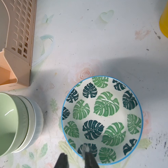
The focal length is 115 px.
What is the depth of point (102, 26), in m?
0.306
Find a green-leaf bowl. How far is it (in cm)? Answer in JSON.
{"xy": [102, 118], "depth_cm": 22.3}
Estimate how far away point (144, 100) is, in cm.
23.7
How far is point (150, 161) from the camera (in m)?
0.212
